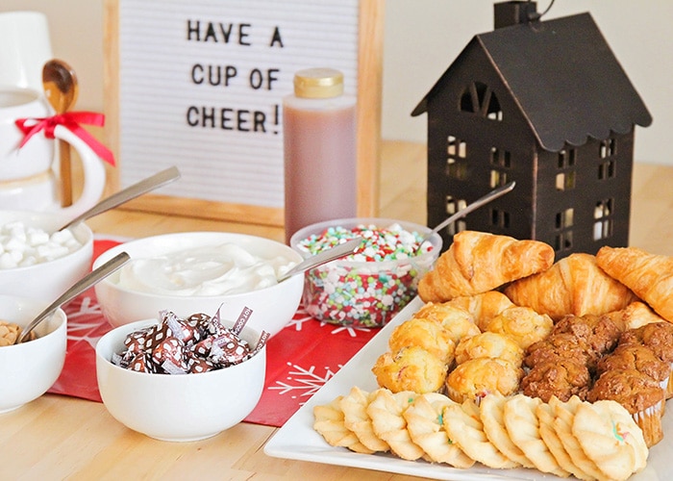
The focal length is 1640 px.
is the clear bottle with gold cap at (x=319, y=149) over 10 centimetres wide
no

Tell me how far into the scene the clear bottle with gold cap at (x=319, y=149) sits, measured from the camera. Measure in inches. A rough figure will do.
In this image, the depth of the clear bottle with gold cap at (x=319, y=149) is roughly 58 inches.

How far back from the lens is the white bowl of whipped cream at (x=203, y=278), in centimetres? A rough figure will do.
In this image, the depth of the white bowl of whipped cream at (x=203, y=278) is roughly 132 centimetres.

